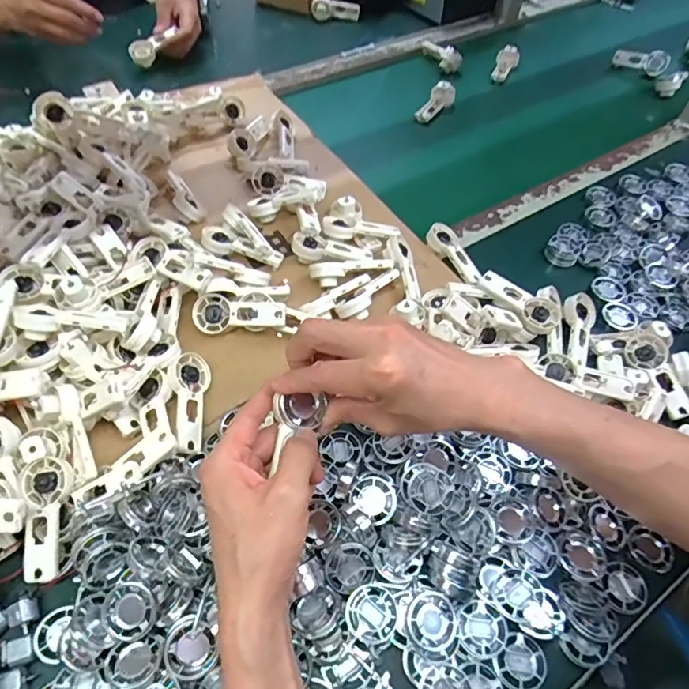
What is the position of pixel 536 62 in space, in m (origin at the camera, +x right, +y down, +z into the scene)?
(0.386, -0.566, 1.041)

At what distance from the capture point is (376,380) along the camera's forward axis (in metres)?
0.330

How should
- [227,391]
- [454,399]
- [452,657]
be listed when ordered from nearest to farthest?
1. [454,399]
2. [452,657]
3. [227,391]

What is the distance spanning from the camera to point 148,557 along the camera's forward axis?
413mm

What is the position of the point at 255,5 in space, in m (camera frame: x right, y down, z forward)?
(-0.176, -0.669, 1.026)

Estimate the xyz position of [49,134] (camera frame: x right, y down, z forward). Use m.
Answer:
(-0.345, -0.246, 0.608)

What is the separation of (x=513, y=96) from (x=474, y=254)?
0.424 metres

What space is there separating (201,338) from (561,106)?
794mm

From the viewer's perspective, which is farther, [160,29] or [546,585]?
[160,29]

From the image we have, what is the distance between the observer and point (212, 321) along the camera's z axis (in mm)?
525

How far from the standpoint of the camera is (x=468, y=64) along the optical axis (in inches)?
36.80

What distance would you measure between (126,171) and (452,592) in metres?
0.538

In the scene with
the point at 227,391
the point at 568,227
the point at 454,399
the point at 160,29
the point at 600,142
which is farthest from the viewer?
the point at 600,142

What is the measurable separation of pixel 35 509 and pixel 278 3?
3.294 ft

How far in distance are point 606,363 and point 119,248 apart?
53.2 centimetres

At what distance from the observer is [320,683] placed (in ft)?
1.271

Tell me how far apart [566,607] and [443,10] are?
0.986 meters

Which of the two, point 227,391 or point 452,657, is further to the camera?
point 227,391

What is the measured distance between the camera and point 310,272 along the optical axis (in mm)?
578

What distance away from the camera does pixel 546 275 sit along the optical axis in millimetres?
659

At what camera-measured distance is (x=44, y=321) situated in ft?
1.498

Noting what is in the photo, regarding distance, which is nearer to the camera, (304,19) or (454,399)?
(454,399)

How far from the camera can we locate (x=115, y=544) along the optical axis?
0.404 meters
